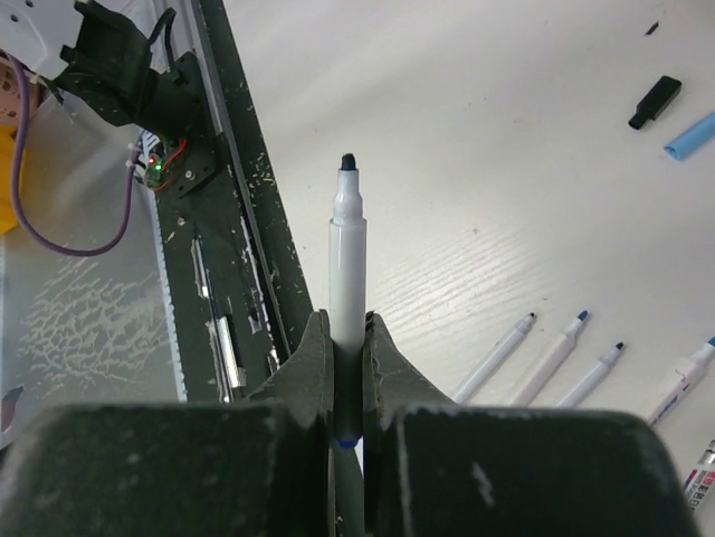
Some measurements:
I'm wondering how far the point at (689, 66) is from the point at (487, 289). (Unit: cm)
19.0

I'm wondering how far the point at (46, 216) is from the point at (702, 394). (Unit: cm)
79.0

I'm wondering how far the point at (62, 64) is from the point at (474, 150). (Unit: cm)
36.1

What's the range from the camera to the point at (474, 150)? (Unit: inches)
13.2

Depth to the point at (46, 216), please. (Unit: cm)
64.9

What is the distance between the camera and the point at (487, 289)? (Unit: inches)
12.1

